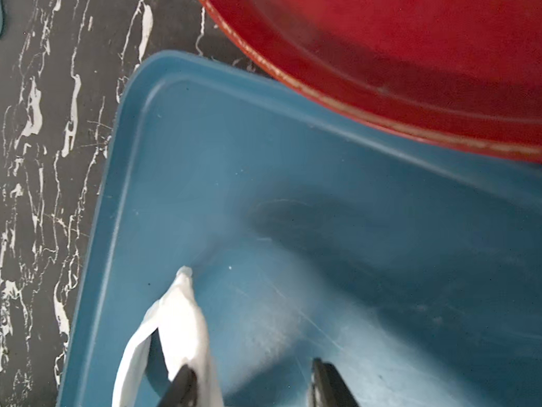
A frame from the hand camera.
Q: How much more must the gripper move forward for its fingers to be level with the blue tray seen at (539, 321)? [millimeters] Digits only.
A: 8
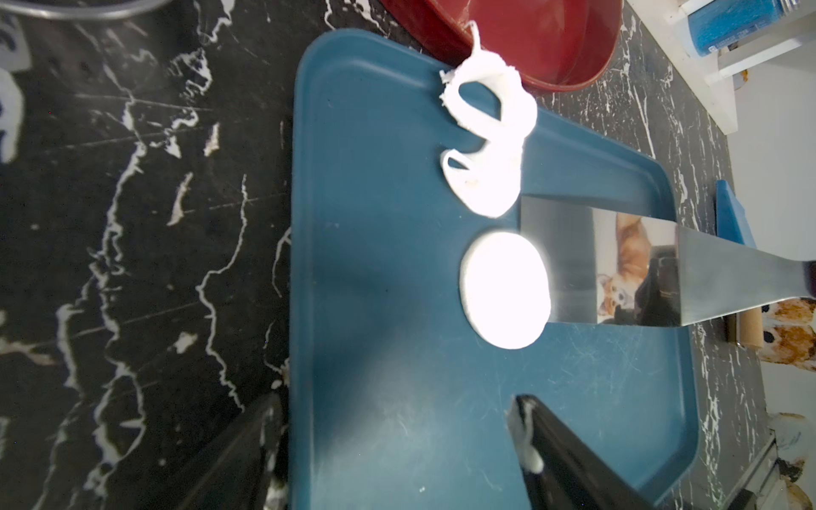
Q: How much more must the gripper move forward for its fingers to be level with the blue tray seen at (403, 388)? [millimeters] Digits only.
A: 28
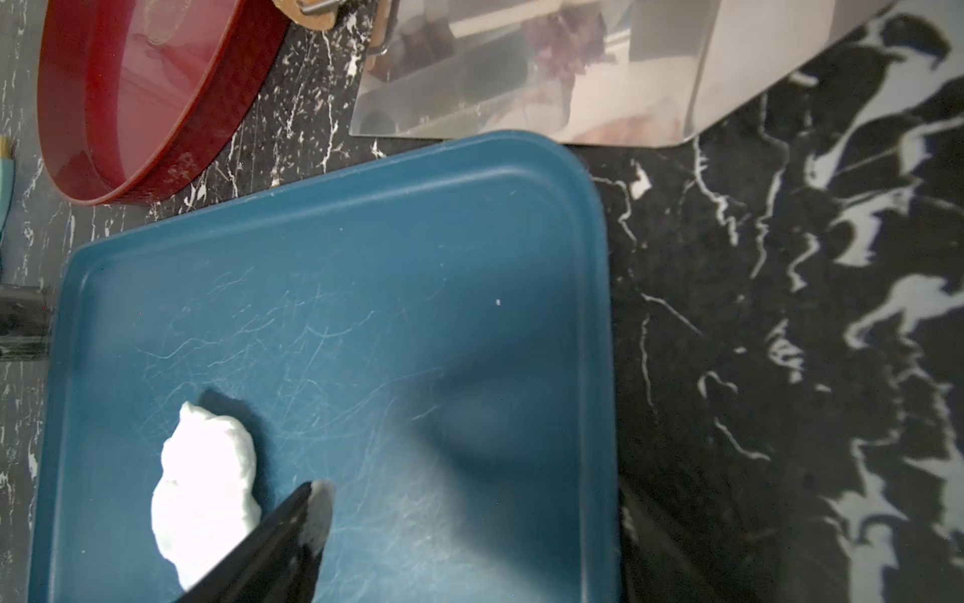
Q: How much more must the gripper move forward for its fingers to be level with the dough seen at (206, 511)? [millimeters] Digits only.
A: 36
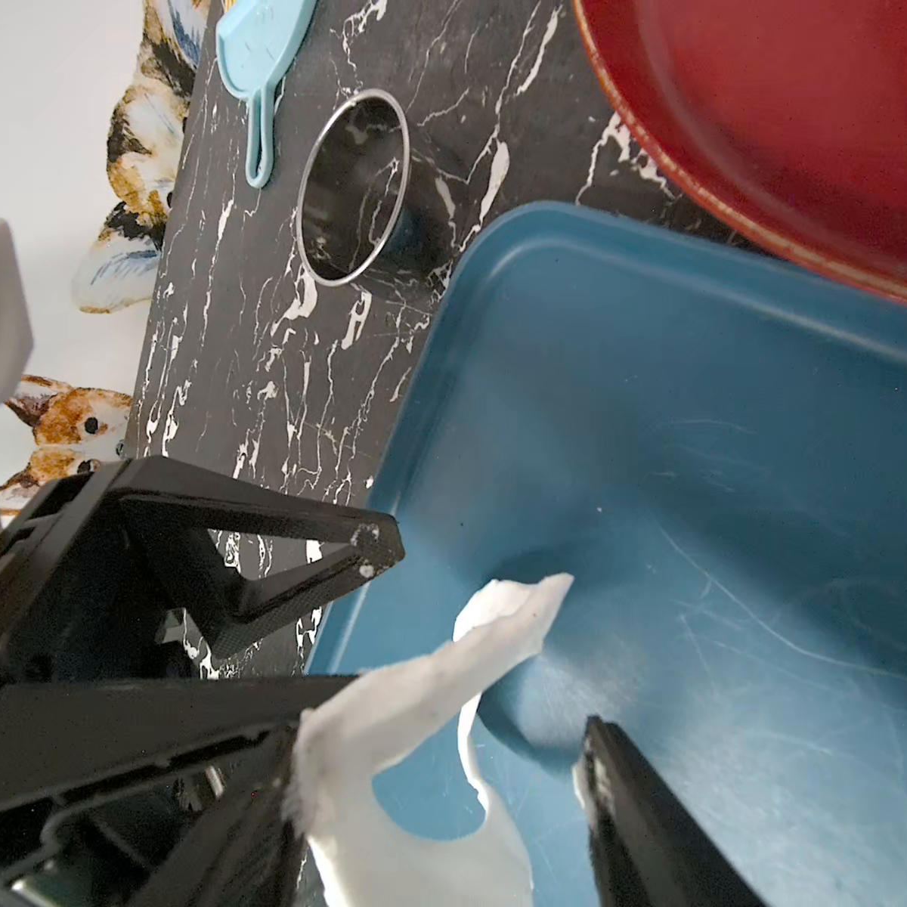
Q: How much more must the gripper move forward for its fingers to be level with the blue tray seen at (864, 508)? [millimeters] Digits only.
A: 41
